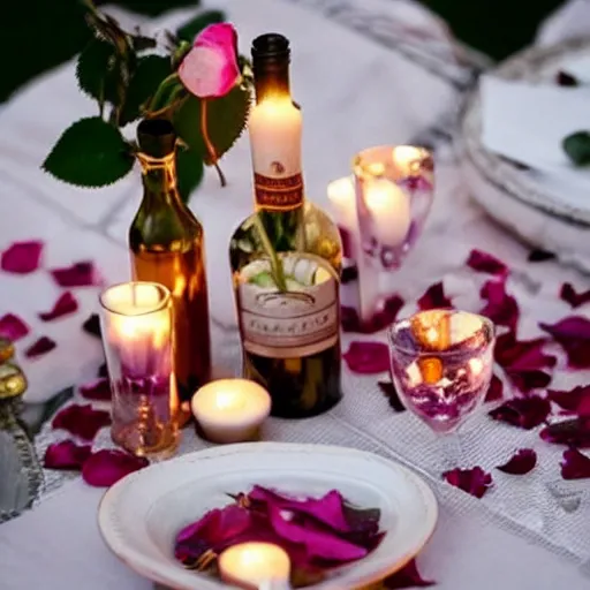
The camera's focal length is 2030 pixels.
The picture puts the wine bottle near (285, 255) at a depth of 1.5 metres.
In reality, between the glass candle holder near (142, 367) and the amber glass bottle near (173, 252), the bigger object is the amber glass bottle.
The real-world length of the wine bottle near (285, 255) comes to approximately 0.3 metres.
